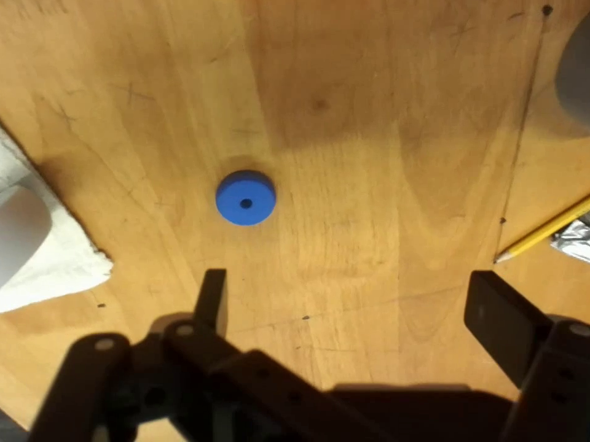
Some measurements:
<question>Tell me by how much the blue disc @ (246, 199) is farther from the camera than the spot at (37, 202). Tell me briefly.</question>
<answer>That's about 5.7 centimetres.</answer>
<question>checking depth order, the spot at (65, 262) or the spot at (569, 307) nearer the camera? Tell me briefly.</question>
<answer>Pretty sure it's the spot at (65, 262).</answer>
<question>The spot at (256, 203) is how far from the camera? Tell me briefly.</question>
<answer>The camera is 27.8 centimetres from the spot at (256, 203).</answer>
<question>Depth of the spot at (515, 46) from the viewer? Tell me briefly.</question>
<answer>Maybe 25.0 centimetres.</answer>
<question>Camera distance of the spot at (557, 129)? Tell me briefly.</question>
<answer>29.0 centimetres or so.</answer>
